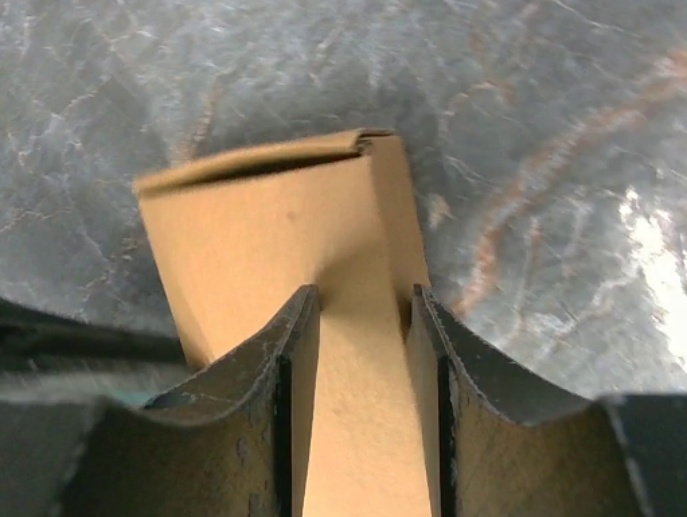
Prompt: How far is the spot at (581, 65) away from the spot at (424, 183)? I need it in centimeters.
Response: 5.4cm

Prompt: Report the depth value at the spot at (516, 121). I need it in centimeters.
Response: 14.3cm

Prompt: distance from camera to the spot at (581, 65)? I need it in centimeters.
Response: 13.3cm

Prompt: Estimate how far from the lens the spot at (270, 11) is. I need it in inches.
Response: 6.4in

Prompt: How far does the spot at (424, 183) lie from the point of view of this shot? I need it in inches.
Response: 6.3in

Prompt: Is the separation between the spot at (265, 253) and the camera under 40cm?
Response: Yes

